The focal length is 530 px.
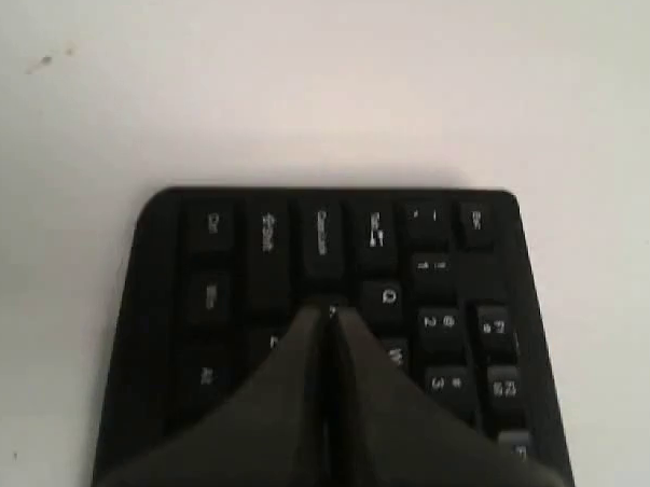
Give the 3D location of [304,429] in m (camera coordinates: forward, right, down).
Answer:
(0.068, -0.003, 0.023)

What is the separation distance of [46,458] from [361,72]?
0.18m

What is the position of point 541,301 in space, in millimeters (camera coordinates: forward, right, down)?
(205, 83, 22)

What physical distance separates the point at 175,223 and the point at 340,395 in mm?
109

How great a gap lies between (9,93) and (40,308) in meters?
0.09

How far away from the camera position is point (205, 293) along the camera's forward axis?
0.17m

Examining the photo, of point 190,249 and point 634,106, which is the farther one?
point 634,106

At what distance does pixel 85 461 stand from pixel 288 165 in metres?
0.12

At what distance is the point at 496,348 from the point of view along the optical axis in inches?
6.89

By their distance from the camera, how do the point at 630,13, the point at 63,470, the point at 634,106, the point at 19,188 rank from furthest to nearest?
the point at 630,13 → the point at 634,106 → the point at 19,188 → the point at 63,470

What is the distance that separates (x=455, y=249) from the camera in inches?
7.44

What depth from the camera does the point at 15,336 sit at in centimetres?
17.3

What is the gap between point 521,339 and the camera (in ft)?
0.59

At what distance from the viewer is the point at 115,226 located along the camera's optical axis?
190 millimetres

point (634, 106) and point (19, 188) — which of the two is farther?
point (634, 106)

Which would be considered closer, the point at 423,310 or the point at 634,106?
the point at 423,310

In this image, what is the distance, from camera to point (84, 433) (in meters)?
0.17

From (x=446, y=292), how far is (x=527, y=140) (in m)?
0.09

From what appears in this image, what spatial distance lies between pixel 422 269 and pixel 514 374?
44mm

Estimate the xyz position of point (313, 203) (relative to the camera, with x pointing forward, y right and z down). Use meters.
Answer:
(0.186, -0.004, -0.014)

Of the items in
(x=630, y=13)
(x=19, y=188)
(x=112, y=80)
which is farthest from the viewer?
(x=630, y=13)

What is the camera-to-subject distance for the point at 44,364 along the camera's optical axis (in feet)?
0.56

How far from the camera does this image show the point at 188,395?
15.9 cm
